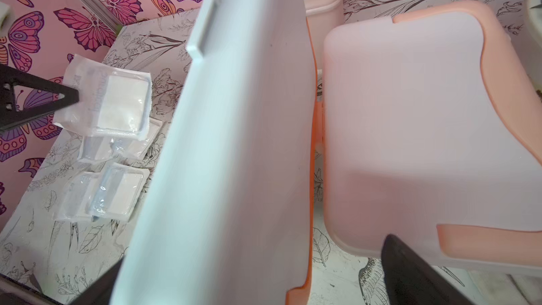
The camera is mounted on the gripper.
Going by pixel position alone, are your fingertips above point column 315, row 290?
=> yes
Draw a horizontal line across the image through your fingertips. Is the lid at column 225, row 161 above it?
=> yes
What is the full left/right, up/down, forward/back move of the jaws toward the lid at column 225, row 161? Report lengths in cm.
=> left 1.4 / up 4.5 / back 0.5
